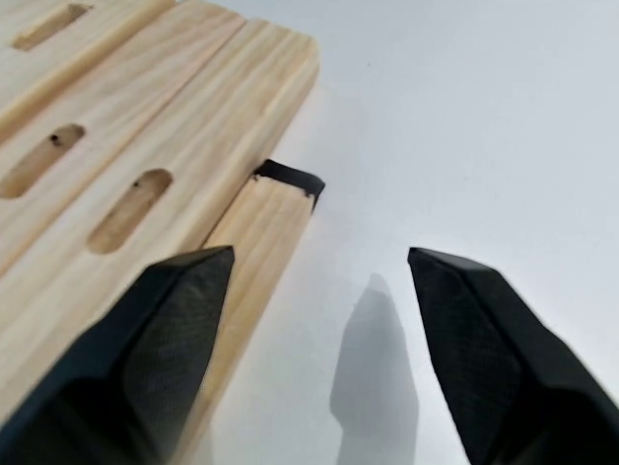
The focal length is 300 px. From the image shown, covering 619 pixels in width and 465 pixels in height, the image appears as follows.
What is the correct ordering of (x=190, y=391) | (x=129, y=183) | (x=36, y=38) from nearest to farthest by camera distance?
(x=190, y=391) → (x=129, y=183) → (x=36, y=38)

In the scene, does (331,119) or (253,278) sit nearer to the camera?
(253,278)

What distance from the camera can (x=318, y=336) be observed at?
9.8cm

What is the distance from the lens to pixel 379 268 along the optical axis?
0.109m

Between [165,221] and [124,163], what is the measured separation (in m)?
0.027

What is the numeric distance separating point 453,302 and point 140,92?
12.8 cm

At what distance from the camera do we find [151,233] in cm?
8.7

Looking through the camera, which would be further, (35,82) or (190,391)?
(35,82)

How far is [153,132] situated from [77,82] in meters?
0.041

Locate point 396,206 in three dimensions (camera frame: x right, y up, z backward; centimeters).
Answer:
(3.5, 1.0, -12.1)

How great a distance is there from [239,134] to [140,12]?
0.090 metres

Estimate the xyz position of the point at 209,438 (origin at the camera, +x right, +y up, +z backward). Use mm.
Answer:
(-28, -59, -83)

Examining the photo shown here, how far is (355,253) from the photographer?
0.111 m

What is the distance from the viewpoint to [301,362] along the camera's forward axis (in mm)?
94

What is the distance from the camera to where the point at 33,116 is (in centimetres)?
10.7

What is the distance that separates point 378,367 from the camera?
0.094 meters

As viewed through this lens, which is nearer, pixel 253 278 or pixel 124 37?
pixel 253 278

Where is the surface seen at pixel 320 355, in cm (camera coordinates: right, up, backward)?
(0.4, -4.0, -9.5)

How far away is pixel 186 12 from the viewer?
14.6 centimetres

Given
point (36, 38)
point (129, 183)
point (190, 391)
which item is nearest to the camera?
point (190, 391)

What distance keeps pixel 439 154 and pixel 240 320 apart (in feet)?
0.359

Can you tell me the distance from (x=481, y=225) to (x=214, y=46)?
135mm

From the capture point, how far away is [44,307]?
0.075 meters
